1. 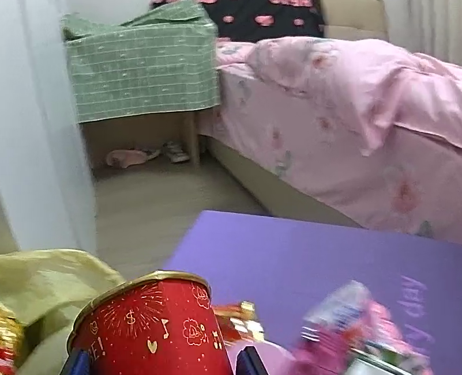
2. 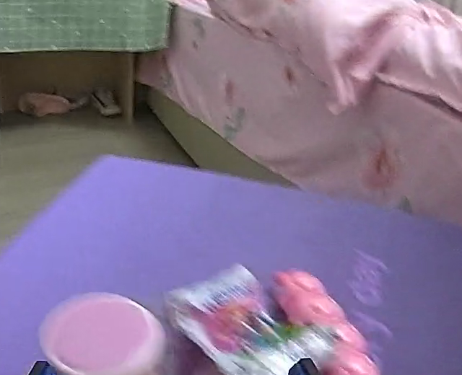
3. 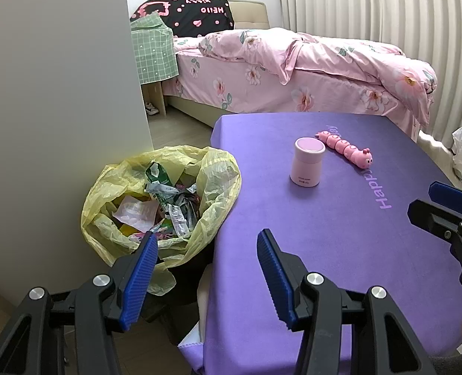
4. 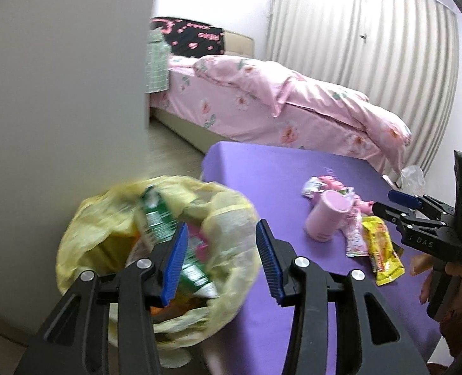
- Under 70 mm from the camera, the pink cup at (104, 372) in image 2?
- nope
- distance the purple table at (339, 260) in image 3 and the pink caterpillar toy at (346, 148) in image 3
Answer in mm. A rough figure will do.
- 249 mm
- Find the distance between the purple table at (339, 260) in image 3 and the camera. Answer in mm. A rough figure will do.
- 259 mm from the camera.
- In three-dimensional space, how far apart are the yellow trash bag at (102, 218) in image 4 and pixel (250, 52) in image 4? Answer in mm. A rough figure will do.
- I get 2833 mm.
